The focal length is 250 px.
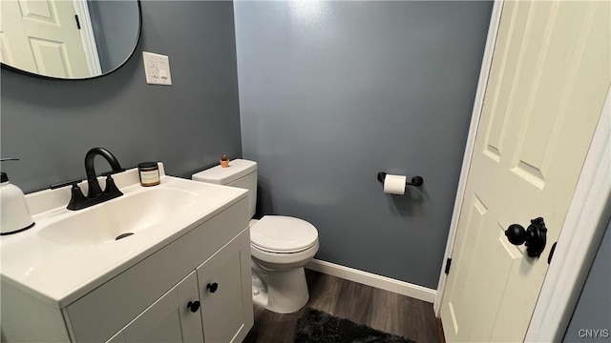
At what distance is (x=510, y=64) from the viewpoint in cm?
84

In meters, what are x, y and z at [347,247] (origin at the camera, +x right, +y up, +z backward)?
(0.28, -0.51, -1.68)

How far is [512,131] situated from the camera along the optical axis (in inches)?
30.0

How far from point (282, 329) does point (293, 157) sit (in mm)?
999

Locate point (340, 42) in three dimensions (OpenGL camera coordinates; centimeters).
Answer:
(19, 70, -135)

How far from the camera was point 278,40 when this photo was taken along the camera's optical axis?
1476mm

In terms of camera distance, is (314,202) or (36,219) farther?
(314,202)

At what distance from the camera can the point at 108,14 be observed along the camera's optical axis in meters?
0.99

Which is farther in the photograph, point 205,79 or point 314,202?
point 314,202

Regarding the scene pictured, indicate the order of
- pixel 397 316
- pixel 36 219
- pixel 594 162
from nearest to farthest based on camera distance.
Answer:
1. pixel 594 162
2. pixel 36 219
3. pixel 397 316

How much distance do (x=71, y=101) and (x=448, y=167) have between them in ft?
5.44

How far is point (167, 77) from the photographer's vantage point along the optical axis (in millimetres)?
1206

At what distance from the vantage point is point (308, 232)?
1.44m

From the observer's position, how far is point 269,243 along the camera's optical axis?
52.5 inches

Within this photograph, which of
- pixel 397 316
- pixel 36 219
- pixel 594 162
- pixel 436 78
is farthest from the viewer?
pixel 397 316

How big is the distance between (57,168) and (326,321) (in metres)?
1.41

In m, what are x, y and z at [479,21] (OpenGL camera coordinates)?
(0.78, 0.67, -1.11)

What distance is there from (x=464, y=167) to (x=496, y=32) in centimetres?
58

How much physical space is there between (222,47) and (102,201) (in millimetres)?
1067

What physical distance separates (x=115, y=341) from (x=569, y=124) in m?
1.12

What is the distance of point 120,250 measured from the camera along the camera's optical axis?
24.5 inches

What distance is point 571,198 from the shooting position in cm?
48

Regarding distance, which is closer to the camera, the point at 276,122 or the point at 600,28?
the point at 600,28
